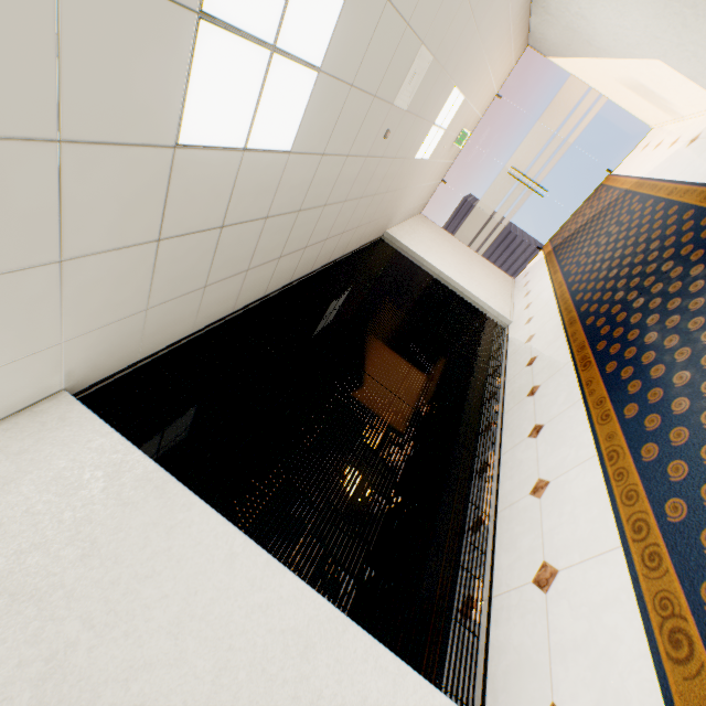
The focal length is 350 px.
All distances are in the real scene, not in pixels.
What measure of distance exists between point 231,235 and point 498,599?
3.14 meters

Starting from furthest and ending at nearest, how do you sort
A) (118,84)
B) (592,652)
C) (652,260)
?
(652,260), (592,652), (118,84)

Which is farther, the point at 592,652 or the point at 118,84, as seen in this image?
the point at 592,652

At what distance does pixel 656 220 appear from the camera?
4.14 metres

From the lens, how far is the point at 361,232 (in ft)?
17.7

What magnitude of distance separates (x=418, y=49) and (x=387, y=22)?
2.75 ft

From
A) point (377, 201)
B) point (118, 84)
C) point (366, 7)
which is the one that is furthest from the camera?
point (377, 201)

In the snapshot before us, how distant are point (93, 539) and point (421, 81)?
4588 millimetres

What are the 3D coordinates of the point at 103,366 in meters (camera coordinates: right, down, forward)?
(-1.55, 0.09, 2.19)

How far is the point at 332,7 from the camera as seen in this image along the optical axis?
1904 mm

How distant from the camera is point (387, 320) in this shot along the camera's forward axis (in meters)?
4.82

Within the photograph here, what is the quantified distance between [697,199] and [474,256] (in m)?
5.39

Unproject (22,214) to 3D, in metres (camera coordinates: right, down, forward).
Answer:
(-1.18, -0.50, 1.26)

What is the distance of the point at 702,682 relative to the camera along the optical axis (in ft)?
4.27

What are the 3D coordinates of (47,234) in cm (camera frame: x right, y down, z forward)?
(-120, -47, 138)

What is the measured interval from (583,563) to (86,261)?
307cm

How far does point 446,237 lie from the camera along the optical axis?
29.1ft

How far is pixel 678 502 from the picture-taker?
1799 millimetres

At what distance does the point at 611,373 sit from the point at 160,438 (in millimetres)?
3516

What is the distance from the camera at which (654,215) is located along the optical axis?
4273 millimetres

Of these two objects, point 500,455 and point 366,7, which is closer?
point 366,7

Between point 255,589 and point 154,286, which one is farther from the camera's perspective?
point 154,286

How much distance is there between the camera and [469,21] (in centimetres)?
370
